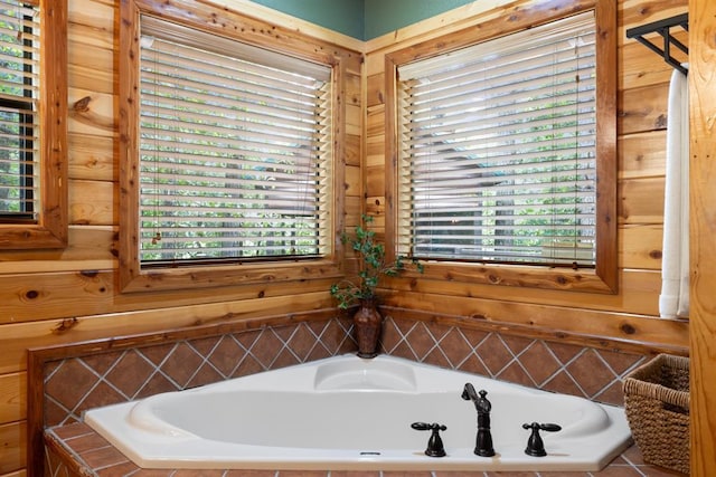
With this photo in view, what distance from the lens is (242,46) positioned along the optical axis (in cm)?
236

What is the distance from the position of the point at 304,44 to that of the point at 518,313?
1.59 metres

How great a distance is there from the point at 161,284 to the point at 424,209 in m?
1.26

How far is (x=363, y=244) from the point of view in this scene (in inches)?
107

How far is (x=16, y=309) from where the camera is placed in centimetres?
178

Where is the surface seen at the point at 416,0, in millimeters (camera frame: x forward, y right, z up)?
(2629, 287, 1164)

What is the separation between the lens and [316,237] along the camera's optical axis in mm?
2693

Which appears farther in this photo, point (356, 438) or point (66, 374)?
point (356, 438)

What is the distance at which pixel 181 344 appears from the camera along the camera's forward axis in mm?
2182

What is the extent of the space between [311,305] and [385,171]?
777 mm

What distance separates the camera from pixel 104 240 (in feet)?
6.46

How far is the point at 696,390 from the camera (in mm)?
908

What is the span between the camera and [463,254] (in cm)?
249

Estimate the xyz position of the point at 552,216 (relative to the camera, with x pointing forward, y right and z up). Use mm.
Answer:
(2168, 782, 90)

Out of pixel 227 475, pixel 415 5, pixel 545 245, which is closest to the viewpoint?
pixel 227 475

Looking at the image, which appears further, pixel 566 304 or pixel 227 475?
pixel 566 304

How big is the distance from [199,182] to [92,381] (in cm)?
87

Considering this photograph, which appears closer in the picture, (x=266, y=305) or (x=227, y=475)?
(x=227, y=475)

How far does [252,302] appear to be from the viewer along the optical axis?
243 cm

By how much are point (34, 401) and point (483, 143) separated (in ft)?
6.54

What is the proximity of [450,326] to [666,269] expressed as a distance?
106cm

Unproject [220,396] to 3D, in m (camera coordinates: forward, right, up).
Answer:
(2.14, -0.54, -0.63)

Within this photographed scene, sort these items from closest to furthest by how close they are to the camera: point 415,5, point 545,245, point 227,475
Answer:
point 227,475, point 545,245, point 415,5
